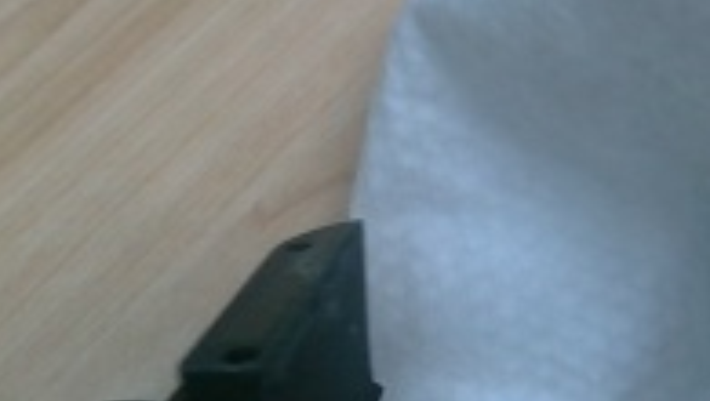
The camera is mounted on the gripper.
Question: distance from camera to the point at (646,5)? Give it in inches. Leave out the unit.
Answer: 3.2

Question: Okay, the point at (405,74) versus the point at (85,16): which one's closer to the camera?
Answer: point at (405,74)

Question: Tell me how far it is between the point at (314,49) and the point at (405,74). Give it in inches. Leave out the unit.
Answer: 1.5

Question: Checking: how far is the point at (314,49) from my camera right now? Give it in inches. Leave out the unit.
Answer: 5.5

Question: Give the depth of the point at (416,34) relative to the camera. Give it in inches. Leave out the unit.
Answer: 4.1

Question: how far away is the point at (351,52) from the camera in this shot
Give it in inches. Leave out the unit.
Answer: 5.4

Question: Work out how far the point at (85,16) is from the point at (646,5). Give it in inches. Leave out the unit.
Answer: 4.1

Question: What's the depth to the point at (311,282)? Give it in inches. Leave out the unit.
Answer: 3.2

